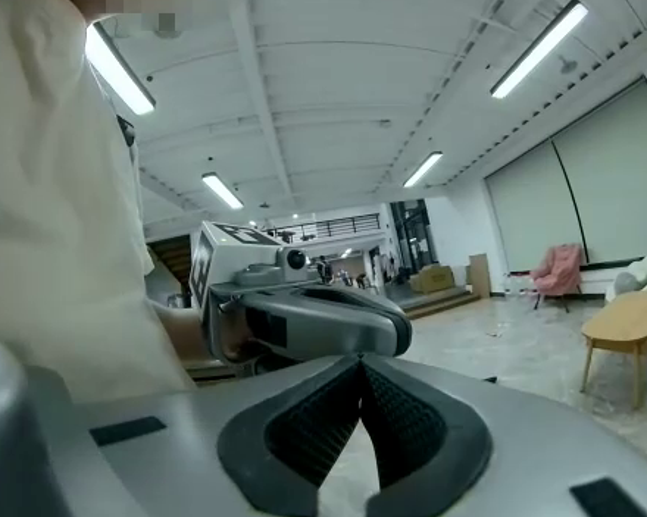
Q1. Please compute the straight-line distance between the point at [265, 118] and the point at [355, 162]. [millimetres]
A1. 1849mm.

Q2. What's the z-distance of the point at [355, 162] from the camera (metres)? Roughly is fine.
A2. 3.43m.

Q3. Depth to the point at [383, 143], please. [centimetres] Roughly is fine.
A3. 294cm.

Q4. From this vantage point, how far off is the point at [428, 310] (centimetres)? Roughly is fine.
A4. 421cm.

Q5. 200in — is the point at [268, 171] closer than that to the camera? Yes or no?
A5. Yes.

